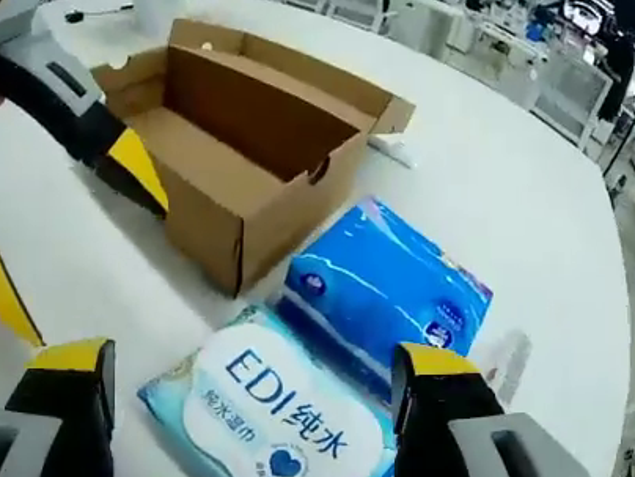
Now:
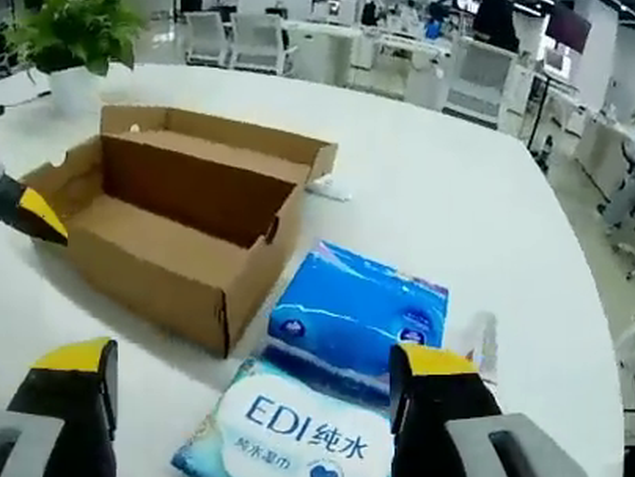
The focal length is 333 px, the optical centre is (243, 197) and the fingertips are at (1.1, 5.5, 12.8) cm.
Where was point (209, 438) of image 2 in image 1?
[180, 380]
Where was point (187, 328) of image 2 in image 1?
[201, 253]
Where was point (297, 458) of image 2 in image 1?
[264, 434]
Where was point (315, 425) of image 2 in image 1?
[297, 403]
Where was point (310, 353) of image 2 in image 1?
[324, 317]
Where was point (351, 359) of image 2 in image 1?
[364, 338]
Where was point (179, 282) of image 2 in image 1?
[202, 201]
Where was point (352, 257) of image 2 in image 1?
[401, 225]
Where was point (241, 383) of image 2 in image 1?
[236, 328]
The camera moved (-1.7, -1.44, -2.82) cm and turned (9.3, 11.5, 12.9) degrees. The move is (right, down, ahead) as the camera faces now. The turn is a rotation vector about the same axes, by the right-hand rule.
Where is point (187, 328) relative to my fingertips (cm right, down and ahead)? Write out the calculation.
In image 1: (201, 253)
Lens distortion: too large to triangulate
Depth by eye ≈ 25.4 cm
Right of the camera ≈ -4.5 cm
Down from the camera ≈ 10.6 cm
Offset = (right, down, depth) - fingertips = (-4.5, 10.6, 25.4) - (1.1, 5.5, 12.8) = (-5.6, 5.1, 12.6) cm
Is that point where the fingertips would close? no
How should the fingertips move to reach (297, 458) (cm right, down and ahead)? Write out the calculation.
In image 1: (264, 434)
Lens distortion: too large to triangulate
Depth by eye ≈ 13.9 cm
Right of the camera ≈ 3.0 cm
Down from the camera ≈ 14.3 cm
Offset = (right, down, depth) - fingertips = (3.0, 14.3, 13.9) - (1.1, 5.5, 12.8) = (1.9, 8.8, 1.1) cm
Is that point where the fingertips would close? no
